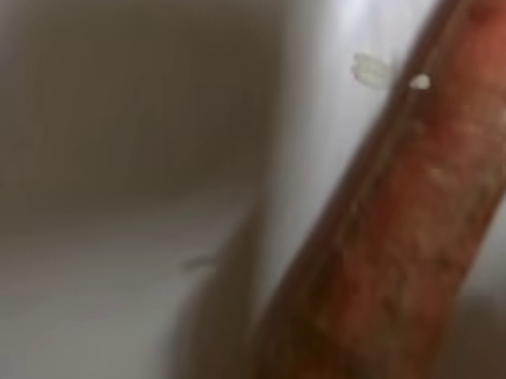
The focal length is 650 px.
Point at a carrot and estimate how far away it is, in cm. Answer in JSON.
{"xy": [356, 316], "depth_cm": 9.9}
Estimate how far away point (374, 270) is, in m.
0.098
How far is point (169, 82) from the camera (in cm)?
10.7
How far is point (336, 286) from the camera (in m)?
0.101
